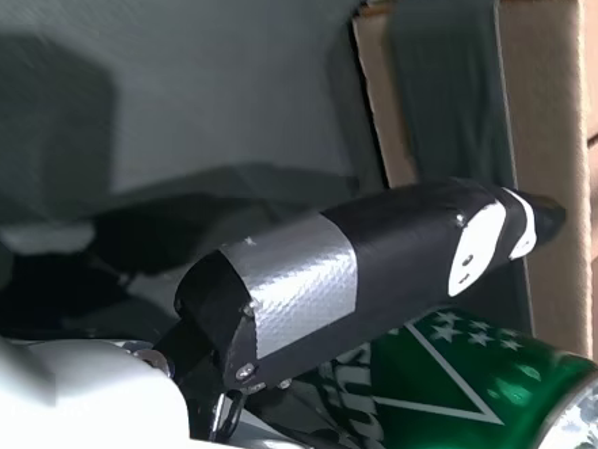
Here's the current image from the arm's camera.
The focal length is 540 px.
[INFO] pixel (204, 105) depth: 0.183 meters
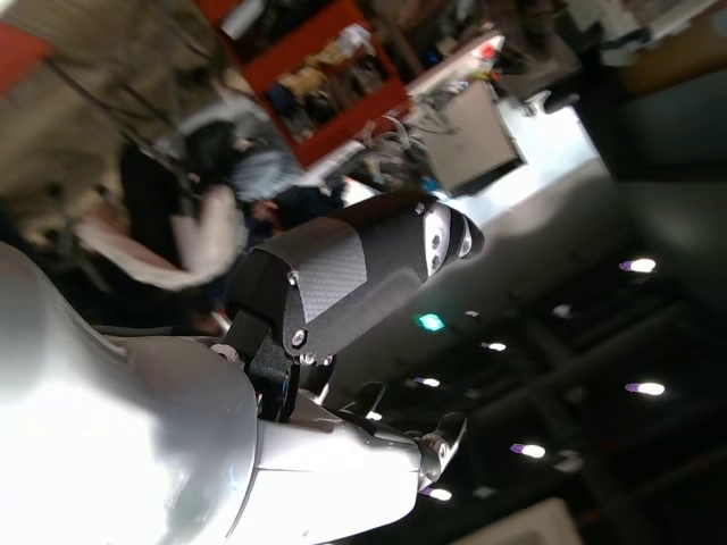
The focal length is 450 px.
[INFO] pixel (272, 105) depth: 1.414 meters
